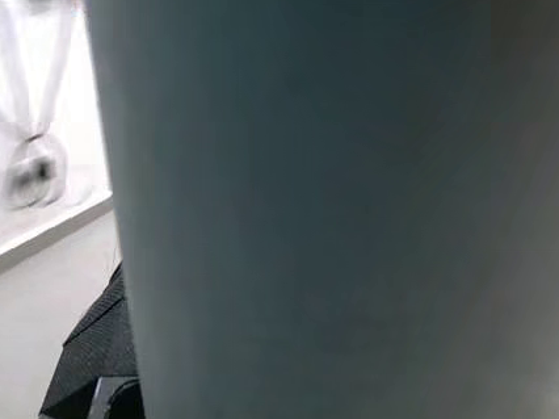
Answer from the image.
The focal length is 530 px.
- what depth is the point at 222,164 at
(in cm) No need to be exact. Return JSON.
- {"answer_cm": 5}
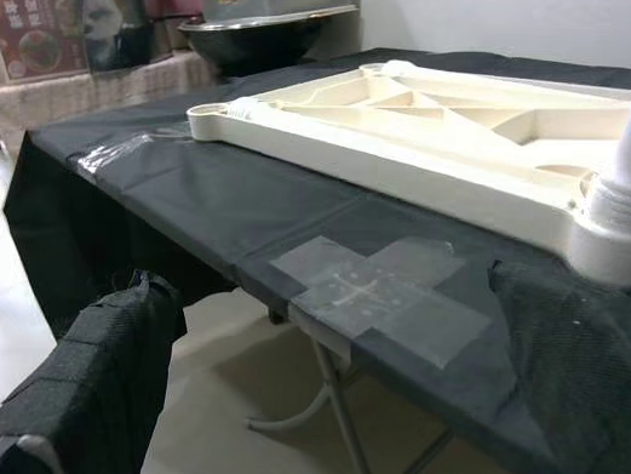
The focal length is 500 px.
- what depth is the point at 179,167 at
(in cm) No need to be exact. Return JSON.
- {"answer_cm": 56}
